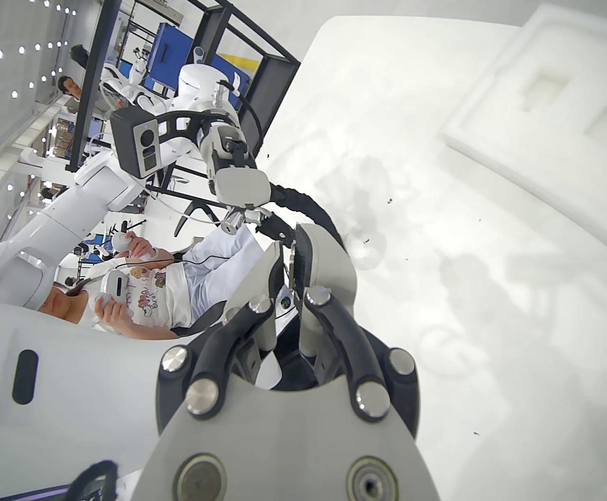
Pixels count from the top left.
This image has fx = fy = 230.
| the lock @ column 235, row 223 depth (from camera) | 0.242m |
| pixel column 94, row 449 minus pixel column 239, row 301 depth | 0.173m |
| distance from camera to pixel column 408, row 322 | 0.351m |
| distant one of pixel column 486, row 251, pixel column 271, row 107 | pixel column 271, row 107 |
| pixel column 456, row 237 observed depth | 0.316m |
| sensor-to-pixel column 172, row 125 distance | 0.277m |
